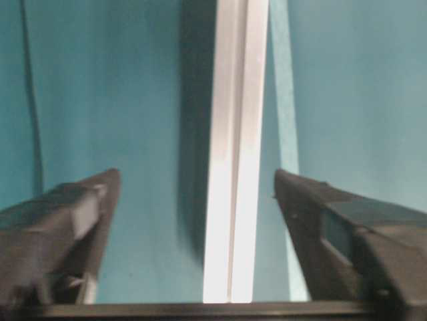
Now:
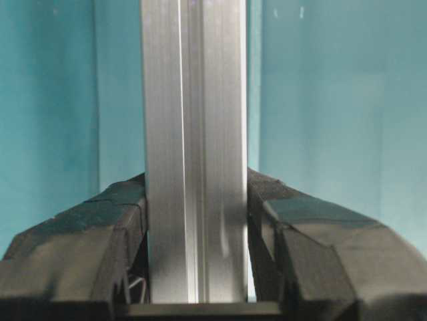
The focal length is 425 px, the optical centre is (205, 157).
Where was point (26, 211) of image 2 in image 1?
out of view
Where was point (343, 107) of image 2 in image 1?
[425, 107]
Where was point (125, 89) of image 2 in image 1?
[73, 112]
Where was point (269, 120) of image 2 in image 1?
[305, 139]
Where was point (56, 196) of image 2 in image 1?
out of view
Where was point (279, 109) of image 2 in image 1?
[318, 120]
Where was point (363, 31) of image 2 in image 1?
out of view
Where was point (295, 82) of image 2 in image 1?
[341, 75]
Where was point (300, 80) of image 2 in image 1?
[348, 71]
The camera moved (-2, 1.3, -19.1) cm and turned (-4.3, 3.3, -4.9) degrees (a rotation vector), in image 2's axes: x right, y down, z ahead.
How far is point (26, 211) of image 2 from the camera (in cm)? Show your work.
Same point in image 1: out of view, so can't triangulate
Depth by eye ≈ 52.4 cm
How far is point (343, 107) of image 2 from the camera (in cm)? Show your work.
Same point in image 1: (425, 107)
Lens distortion: small
Corrected for the turn = (425, 107) rotated by (4.3, -3.3, 4.9) degrees = (402, 94)
Shift in x = 402 - 343 = 59 px
Pixels from centre = 402 - 205 = 197 px
Depth = (focal length * move right - pixels from centre * move ahead) / shift = (425 * (-2) - 197 * (-19.1)) / 59 = (-850 - (-3762.7)) / 59 = 2912.7 / 59 = 49.4 cm
